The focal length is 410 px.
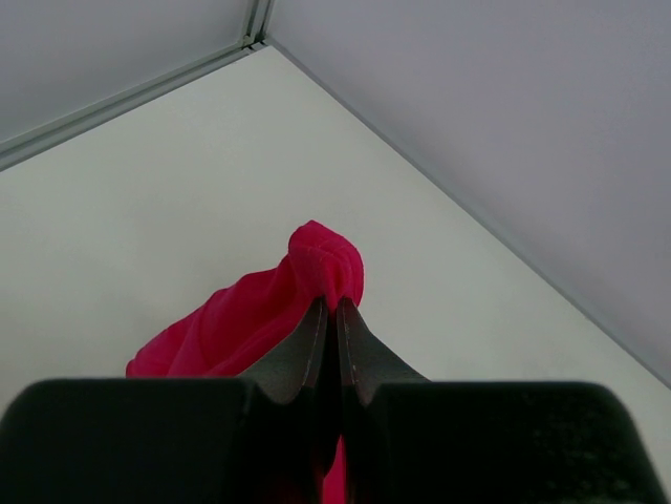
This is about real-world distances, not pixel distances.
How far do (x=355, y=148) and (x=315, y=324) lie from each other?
54.5 centimetres

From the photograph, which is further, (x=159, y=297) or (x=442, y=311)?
(x=442, y=311)

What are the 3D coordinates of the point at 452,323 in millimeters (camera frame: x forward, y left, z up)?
(540, -151, -86)

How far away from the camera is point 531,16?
1.569ft

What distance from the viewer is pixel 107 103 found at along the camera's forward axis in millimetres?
516

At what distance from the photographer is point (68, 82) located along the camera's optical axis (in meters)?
0.476

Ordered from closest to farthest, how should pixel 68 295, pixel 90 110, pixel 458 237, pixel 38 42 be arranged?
pixel 68 295 → pixel 38 42 → pixel 90 110 → pixel 458 237

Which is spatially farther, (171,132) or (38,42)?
(171,132)

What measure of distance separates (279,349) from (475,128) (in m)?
0.579

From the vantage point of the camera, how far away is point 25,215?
396mm

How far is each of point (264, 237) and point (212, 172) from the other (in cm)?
10.6

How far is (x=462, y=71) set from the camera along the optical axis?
0.555m

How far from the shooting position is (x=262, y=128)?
0.571m

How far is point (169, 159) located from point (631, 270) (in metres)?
0.655

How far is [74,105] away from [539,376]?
0.697 m

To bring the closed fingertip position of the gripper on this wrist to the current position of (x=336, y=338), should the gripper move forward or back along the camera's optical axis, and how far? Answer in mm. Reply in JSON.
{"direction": "back", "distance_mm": 38}

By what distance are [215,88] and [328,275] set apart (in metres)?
0.520

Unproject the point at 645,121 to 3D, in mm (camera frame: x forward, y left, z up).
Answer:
(482, -365, 163)

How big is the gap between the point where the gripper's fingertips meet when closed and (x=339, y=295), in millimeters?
10

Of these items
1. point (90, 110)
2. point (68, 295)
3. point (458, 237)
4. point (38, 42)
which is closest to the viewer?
point (68, 295)

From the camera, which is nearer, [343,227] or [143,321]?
[143,321]

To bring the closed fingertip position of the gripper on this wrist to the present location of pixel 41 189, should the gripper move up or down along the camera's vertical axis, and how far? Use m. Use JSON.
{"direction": "up", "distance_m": 0.087}

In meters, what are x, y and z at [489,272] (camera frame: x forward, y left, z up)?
(0.612, -0.226, -0.020)

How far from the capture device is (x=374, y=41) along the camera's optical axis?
0.594 meters

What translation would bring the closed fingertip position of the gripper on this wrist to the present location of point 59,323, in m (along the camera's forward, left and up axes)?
(0.215, 0.248, -0.041)

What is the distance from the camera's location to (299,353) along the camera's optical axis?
9.3 centimetres

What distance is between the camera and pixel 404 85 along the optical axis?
24.00 inches
